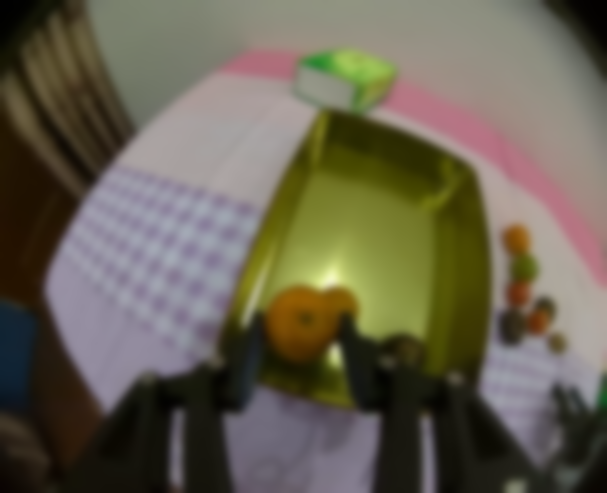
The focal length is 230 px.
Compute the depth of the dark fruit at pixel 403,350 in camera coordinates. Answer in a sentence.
From the lens, the dark fruit at pixel 403,350 is about 145 millimetres away.
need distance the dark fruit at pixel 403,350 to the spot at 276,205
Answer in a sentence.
distance from the dark fruit at pixel 403,350 to the spot at 276,205 is roughly 135 millimetres
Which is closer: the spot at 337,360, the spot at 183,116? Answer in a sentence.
Looking at the spot at 337,360 and the spot at 183,116, what sits nearer the lens is the spot at 337,360.
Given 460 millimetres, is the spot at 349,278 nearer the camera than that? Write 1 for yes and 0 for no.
1
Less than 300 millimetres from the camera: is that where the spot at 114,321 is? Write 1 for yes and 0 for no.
1
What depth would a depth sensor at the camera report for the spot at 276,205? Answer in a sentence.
The distance from the camera to the spot at 276,205 is 158 millimetres.
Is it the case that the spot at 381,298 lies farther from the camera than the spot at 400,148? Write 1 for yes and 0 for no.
0
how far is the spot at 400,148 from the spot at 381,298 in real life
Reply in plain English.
Straight-line distance, the spot at 381,298 to the spot at 400,148: 155 millimetres.
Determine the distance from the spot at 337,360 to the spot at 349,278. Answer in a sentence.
The actual distance between the spot at 337,360 and the spot at 349,278 is close to 65 millimetres.
